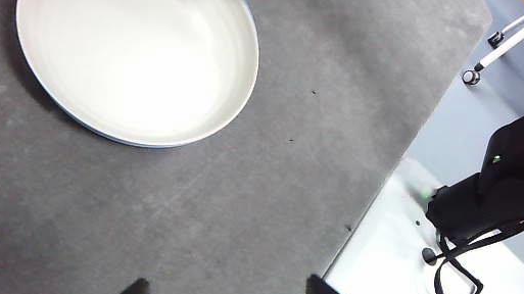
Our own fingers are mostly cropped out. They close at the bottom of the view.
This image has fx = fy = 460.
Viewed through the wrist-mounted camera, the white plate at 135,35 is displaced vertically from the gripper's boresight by 4.5 centimeters up.
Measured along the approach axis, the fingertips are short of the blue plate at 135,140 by 25.7 centimeters.
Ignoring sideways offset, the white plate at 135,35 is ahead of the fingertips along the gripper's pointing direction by 35.3 centimeters.
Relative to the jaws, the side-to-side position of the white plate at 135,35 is 9.0 centimeters to the left.
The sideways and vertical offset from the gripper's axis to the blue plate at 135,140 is 7.7 centimeters to the left and 3.1 centimeters down.
